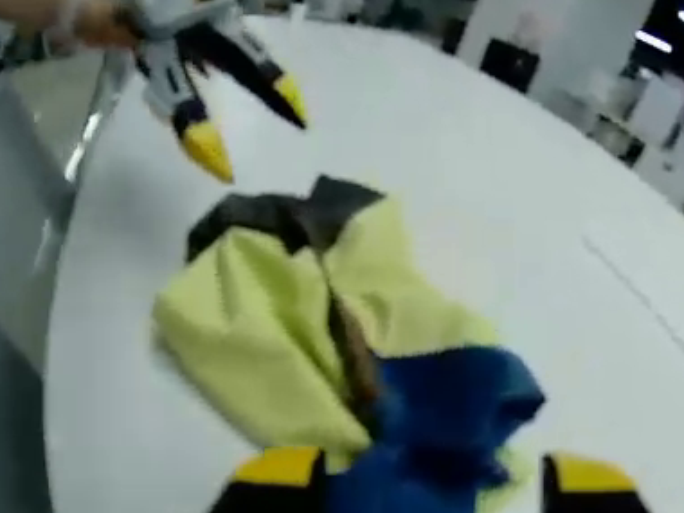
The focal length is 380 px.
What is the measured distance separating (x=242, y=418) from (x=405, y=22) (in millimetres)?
5643

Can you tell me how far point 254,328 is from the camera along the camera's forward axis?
0.196 m

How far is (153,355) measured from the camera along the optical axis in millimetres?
211

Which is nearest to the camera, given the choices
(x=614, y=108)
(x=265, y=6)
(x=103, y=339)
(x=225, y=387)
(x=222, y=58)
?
(x=225, y=387)

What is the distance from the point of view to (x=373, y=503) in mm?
146

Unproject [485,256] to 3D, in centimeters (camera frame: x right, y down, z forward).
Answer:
(13.8, -0.1, 34.8)

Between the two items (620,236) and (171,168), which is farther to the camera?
(620,236)

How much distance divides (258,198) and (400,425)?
208 mm

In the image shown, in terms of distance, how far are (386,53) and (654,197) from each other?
0.936 m

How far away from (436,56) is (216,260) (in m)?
1.460

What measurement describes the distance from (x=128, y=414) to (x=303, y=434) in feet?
0.342

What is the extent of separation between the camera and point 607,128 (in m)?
2.478

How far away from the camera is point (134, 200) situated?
320 mm

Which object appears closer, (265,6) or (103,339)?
(103,339)

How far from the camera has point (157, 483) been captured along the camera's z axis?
0.154m

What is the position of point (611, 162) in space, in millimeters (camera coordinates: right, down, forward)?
(711, -271, 812)

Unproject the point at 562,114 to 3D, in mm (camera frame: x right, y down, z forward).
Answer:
(1678, -1173, 2470)

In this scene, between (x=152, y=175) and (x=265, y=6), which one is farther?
(x=265, y=6)

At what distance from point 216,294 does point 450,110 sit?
2.207ft

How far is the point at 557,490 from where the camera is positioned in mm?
68

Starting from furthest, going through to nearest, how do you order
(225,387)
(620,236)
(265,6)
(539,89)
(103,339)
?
(265,6) → (539,89) → (620,236) → (103,339) → (225,387)

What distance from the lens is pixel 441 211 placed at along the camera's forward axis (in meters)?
0.395

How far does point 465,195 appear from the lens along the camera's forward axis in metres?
0.438
